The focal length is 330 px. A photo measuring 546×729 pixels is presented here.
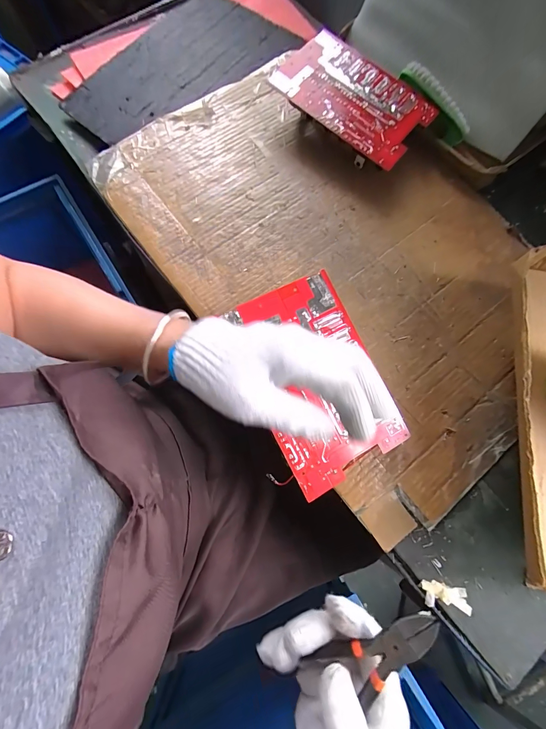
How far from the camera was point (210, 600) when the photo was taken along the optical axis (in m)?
0.411

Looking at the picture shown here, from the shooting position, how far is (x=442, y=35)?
0.463 metres

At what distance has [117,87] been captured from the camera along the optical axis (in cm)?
56.8

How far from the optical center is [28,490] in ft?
0.569

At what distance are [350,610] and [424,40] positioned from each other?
2.263 ft

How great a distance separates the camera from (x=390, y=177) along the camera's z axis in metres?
0.426

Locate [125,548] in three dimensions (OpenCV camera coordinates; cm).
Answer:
(-9.0, 11.3, 20.0)

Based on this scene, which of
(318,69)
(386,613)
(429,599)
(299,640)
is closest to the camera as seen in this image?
(299,640)

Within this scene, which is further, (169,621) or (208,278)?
(208,278)

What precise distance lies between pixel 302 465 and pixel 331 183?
1.199 feet

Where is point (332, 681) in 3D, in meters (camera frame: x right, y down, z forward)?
(0.038, 0.199, 0.206)

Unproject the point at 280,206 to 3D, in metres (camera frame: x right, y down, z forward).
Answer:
(0.011, -0.208, 0.430)

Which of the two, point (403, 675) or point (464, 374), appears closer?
point (464, 374)

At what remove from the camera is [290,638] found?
229mm

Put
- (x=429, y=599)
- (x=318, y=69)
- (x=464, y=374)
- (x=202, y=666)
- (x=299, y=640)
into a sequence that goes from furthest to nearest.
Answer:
(x=202, y=666) > (x=318, y=69) > (x=464, y=374) > (x=429, y=599) > (x=299, y=640)

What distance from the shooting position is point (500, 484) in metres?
0.352

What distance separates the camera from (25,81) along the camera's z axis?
0.611 metres

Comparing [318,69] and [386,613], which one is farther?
[386,613]

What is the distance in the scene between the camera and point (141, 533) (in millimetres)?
208

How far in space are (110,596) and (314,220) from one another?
0.426 meters

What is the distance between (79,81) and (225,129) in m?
0.371

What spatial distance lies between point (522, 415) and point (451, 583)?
188 mm

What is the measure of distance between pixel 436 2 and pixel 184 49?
0.418 m
